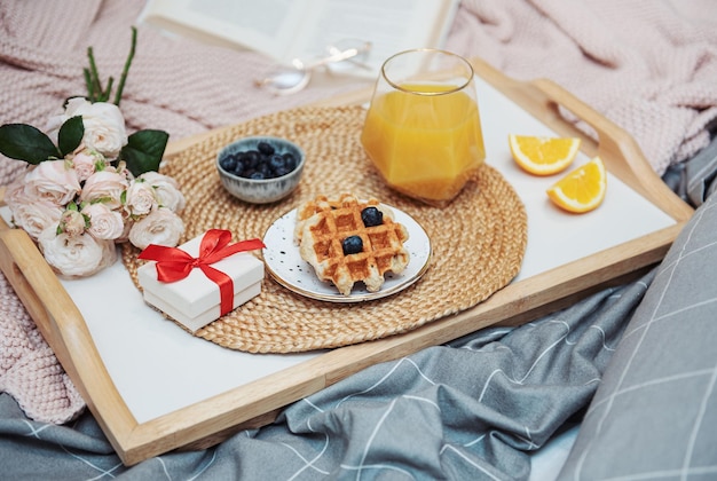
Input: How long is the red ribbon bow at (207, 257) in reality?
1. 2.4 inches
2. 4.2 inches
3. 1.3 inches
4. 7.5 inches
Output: 2
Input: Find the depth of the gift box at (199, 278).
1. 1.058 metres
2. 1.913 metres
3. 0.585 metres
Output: 1
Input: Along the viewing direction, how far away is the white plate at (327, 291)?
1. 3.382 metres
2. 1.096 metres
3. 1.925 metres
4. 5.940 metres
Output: 2
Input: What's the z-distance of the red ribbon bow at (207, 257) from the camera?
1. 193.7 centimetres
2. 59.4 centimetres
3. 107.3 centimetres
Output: 3
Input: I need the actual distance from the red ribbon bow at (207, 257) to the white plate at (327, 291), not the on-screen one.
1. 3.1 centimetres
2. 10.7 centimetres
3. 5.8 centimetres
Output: 2
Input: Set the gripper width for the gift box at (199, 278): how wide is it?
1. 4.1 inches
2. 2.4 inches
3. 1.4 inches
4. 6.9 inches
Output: 1
